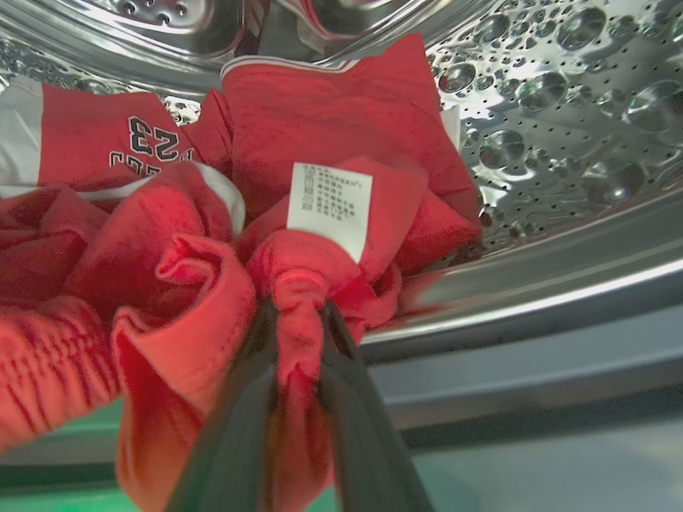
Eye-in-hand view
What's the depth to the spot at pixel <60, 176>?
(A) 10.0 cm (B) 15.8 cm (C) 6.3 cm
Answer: B
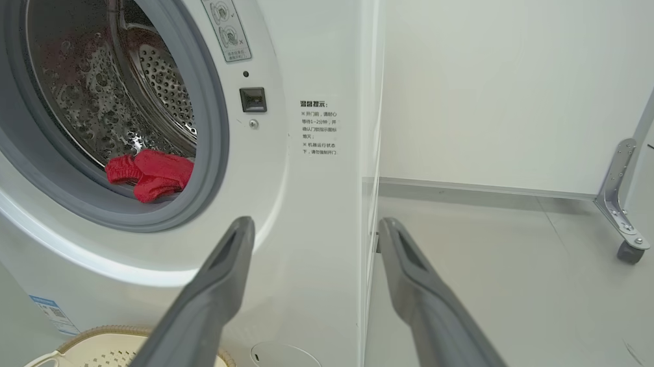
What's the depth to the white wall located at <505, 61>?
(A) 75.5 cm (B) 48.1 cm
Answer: A
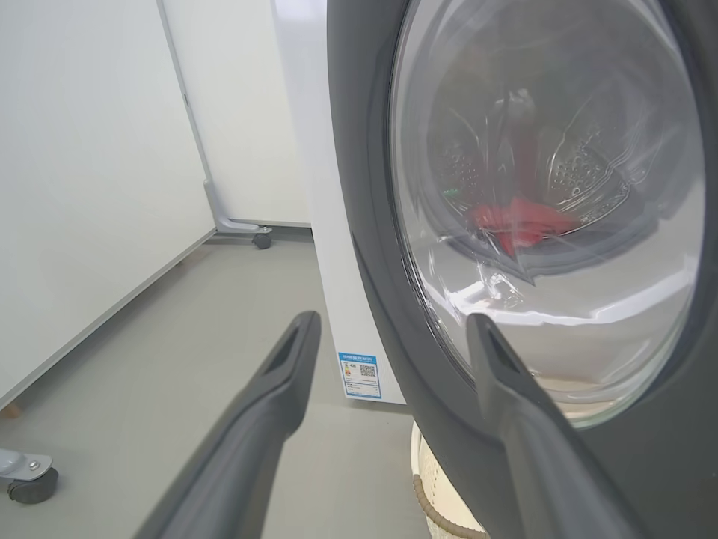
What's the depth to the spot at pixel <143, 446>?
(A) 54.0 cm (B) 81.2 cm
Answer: A
